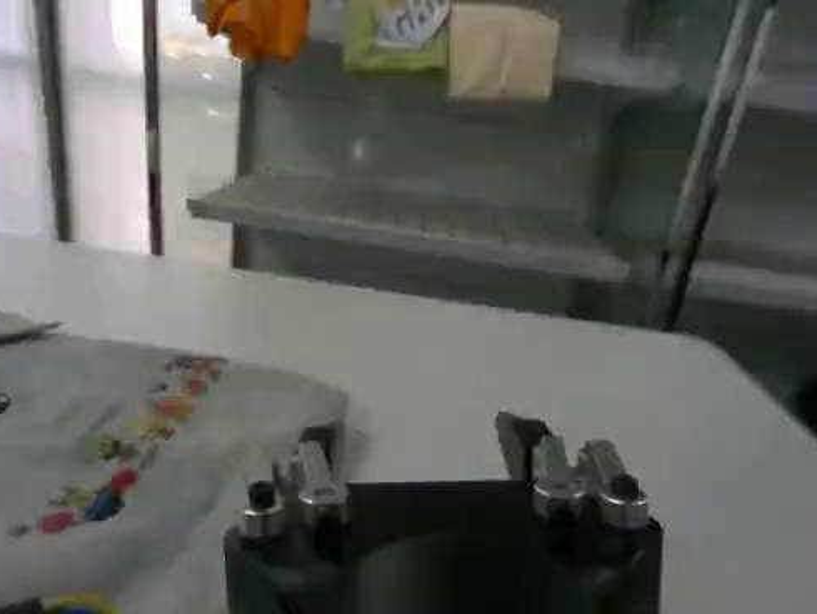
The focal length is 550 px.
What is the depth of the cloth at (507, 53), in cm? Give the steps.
Physical span ≈ 19.0 cm
Endpoints: (450, 50), (556, 56)
Span in the image = √((556 - 450)² + (56 - 50)²) = 106 px
Distance from the camera = focal length × physical span / span in the image = 550 × 19.0 / 106 = 98.6 cm
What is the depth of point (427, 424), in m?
0.37
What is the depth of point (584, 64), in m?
1.00
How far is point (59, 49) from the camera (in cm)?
162.1
